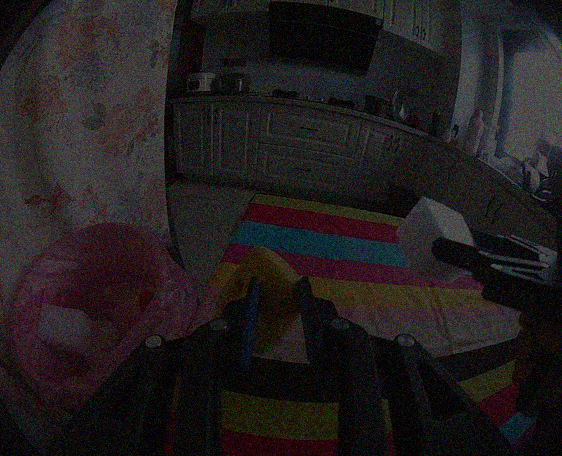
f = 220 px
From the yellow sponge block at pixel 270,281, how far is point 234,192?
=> The actual distance between the yellow sponge block at pixel 270,281 and point 234,192 is close to 174.6 centimetres.
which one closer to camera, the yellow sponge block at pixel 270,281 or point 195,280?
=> Checking the yellow sponge block at pixel 270,281 against point 195,280, the one with less depth is the yellow sponge block at pixel 270,281.
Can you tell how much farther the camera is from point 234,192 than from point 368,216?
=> Seen from the camera, point 234,192 lies further off than point 368,216 by about 133.3 centimetres.
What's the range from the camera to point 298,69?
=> Measured from the camera, point 298,69 is 159.2 centimetres away.
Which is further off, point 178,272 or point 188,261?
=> Of point 178,272 and point 188,261, the more distant from the viewpoint is point 188,261.
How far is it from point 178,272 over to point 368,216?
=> Measured in 3D, the distance from point 178,272 to point 368,216 is 40.3 centimetres.
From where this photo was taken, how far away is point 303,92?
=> From the viewpoint of this photo, point 303,92 is 171.5 centimetres away.
